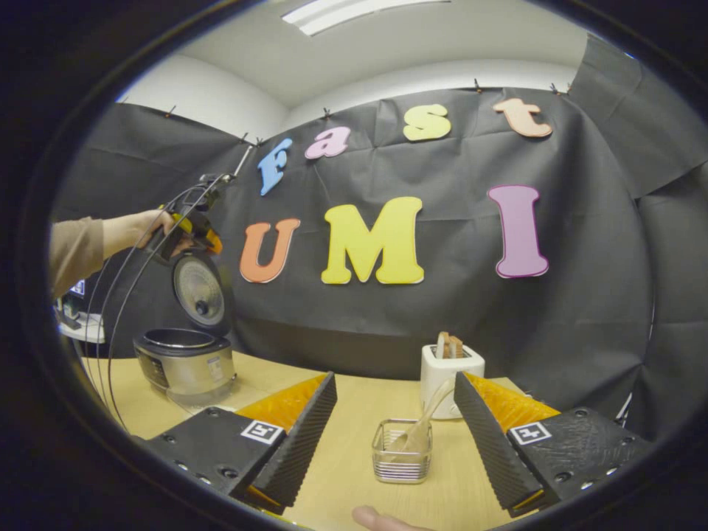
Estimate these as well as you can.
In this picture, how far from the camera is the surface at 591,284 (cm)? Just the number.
40.6
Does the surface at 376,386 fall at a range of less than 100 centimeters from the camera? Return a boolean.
True
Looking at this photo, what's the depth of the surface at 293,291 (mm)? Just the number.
834
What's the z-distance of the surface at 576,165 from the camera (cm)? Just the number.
45.0
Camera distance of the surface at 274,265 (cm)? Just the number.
90.7
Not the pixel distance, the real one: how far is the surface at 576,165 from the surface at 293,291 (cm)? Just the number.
107.2
